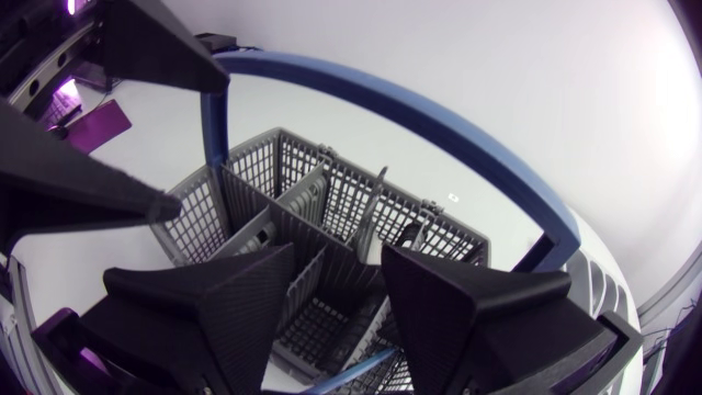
(1) Which has the lower depth value, pixel <165, 94> or pixel <144, 209>?
(A) pixel <144, 209> (B) pixel <165, 94>
Solution: (A)
(2) Range to pixel <483, 317>?
(A) 1.7 in (B) 3.4 in (C) 4.7 in (D) 2.4 in
Solution: (A)
(3) Could you estimate how much farther pixel <282, 142> is from the camera than pixel <497, 156>?
(A) 6.6 in (B) 4.2 in (C) 10.4 in
Solution: (A)
(4) the depth at pixel <467, 271>?
(A) 2.6 in (B) 4.9 in
Solution: (A)
(5) How far apart are pixel <165, 94> and pixel <144, 209> in real space, point to point?
(A) 35.7 in (B) 17.8 in (C) 25.2 in
Solution: (C)
